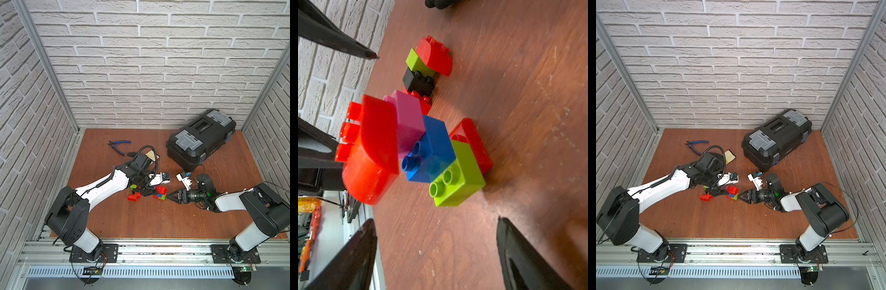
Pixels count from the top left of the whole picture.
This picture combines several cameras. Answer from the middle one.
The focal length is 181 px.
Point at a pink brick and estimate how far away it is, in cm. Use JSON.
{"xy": [410, 118], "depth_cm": 11.1}
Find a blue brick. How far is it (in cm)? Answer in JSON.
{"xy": [435, 149], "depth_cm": 10.8}
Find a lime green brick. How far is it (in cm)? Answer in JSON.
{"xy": [459, 179], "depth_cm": 10.9}
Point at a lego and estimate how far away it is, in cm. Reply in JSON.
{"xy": [415, 151], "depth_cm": 11.5}
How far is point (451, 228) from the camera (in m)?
0.154
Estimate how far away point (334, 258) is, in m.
0.069
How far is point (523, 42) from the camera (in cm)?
13.2
